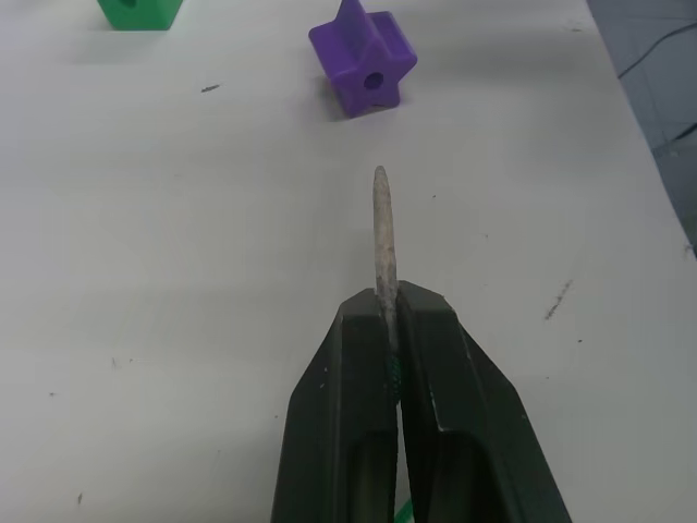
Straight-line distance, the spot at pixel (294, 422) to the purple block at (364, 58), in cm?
I get 13 cm.
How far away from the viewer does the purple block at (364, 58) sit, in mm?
146 mm or so.
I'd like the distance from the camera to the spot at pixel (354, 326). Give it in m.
I'd estimate 0.08 m.
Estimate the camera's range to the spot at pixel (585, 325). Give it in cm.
Estimated at 12 cm.
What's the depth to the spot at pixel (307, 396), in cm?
Roughly 7 cm.
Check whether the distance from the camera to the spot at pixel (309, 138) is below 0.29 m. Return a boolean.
True
